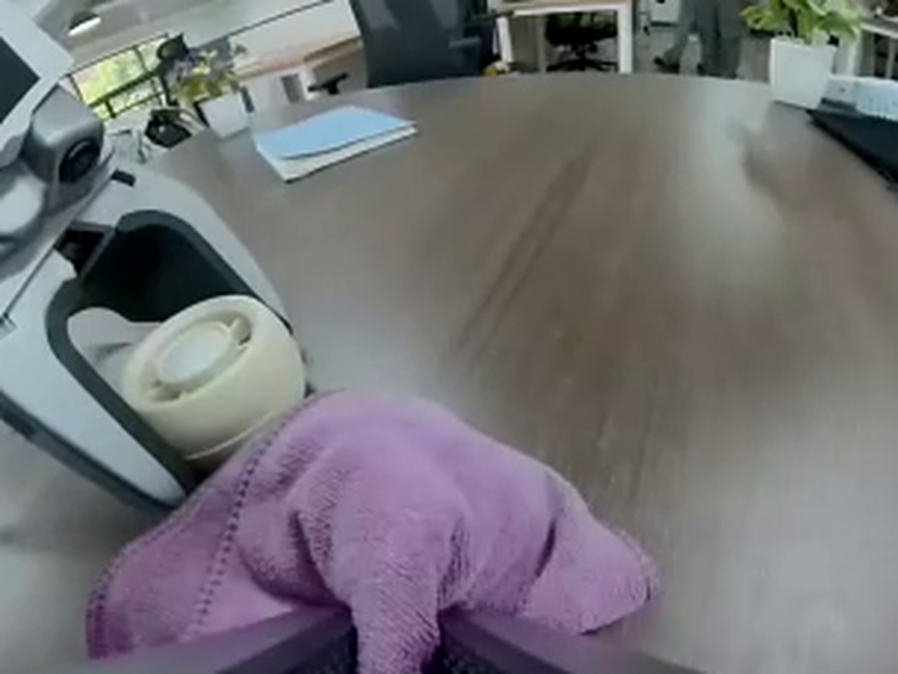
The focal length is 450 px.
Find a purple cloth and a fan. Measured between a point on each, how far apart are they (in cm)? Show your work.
Purple cloth: pixel (376, 530), depth ≈ 10.3 cm
Fan: pixel (199, 376), depth ≈ 15.2 cm
Gap in the image plane ≈ 7.7 cm
Depth gap = 15.2 - 10.3 = 4.9 cm
Total distance = sqrt(gap in the image plane^2 + depth gap^2) = sqrt(7.7^2 + 4.9^2) = 9.1 cm
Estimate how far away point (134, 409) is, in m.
0.147
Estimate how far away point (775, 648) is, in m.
0.090
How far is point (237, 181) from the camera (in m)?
0.466
